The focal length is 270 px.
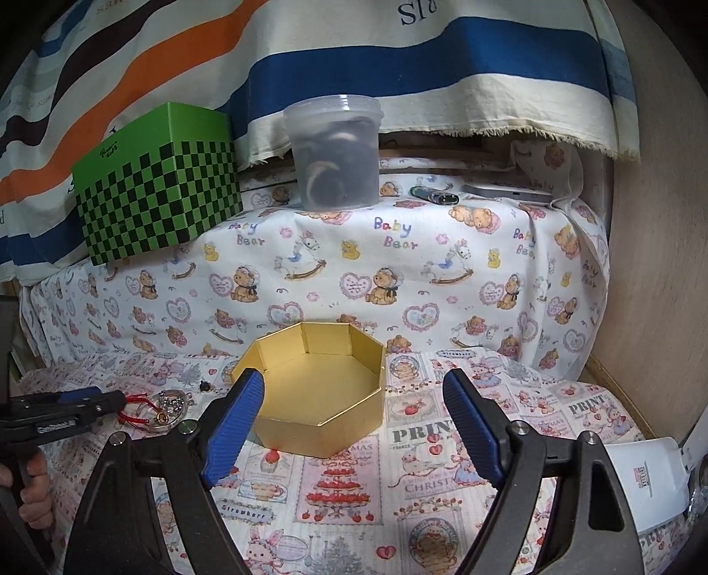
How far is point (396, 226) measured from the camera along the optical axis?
21.2 centimetres

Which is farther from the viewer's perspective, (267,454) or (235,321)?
(235,321)

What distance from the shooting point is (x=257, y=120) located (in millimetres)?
213

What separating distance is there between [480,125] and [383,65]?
0.137 metres

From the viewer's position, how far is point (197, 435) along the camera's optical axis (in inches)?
2.54

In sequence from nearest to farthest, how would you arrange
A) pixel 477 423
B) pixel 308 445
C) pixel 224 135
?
pixel 477 423
pixel 308 445
pixel 224 135

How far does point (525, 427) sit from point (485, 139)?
401 millimetres

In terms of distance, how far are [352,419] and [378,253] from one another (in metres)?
0.134

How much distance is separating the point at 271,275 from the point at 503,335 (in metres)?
0.248

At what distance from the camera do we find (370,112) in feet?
0.638

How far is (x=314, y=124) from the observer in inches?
7.67

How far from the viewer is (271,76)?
0.185 metres

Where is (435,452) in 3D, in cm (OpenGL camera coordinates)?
(5.5, -10.4, -15.7)

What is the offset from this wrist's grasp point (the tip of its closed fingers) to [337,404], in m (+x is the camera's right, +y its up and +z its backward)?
(-0.015, -0.051, -0.082)

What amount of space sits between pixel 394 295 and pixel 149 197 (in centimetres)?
24.7

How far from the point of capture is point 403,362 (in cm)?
25.3

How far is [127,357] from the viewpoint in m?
0.271

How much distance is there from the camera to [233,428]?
7.7 cm

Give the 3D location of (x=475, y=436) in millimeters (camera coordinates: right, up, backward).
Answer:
(40, -45, -74)

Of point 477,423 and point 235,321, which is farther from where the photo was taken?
point 235,321

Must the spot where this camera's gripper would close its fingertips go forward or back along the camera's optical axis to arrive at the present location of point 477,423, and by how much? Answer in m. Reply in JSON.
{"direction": "back", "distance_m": 0.055}

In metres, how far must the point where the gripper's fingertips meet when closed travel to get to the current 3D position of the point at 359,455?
0.082

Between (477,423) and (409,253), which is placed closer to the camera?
(477,423)

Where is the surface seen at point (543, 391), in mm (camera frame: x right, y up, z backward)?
(187, -92, -209)

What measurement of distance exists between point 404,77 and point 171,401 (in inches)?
16.65

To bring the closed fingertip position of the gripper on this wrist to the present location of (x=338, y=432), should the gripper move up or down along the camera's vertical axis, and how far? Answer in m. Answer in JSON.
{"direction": "down", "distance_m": 0.051}

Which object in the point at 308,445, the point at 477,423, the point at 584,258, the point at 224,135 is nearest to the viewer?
the point at 477,423
